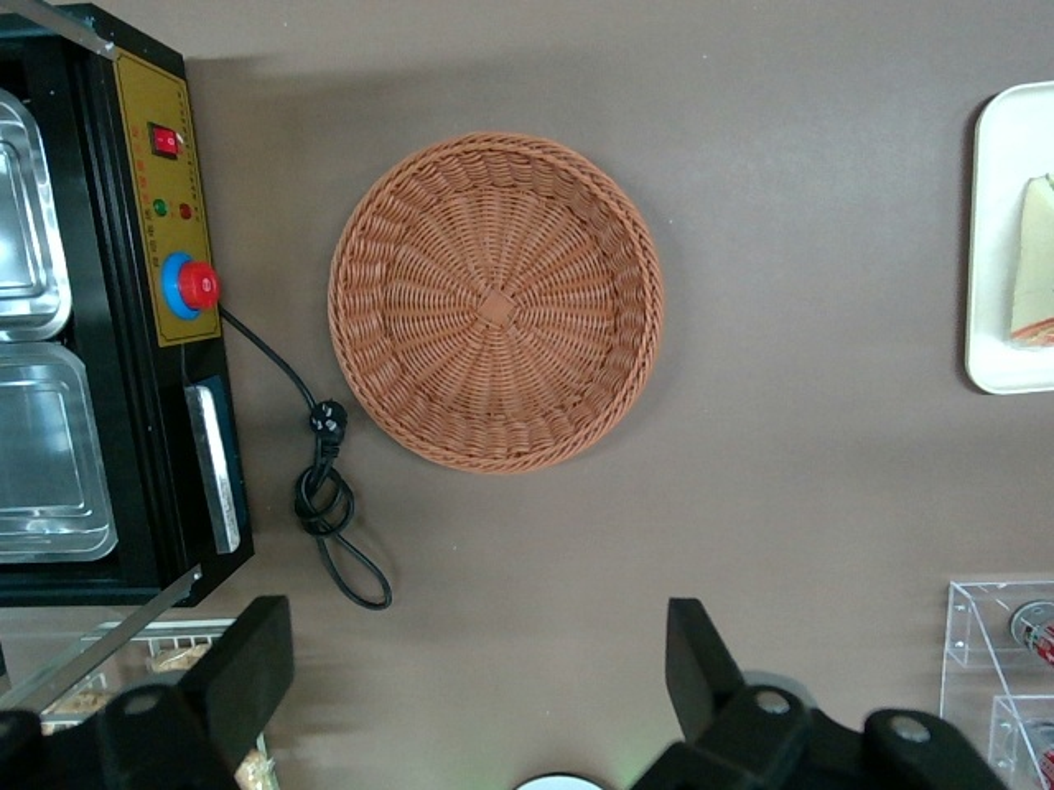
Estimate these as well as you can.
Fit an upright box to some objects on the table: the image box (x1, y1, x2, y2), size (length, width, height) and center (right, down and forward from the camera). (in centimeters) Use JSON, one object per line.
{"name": "round wicker basket", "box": [329, 133, 664, 472], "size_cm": [28.4, 28.1, 6.0], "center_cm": [-2.8, -7.8, 58.1]}

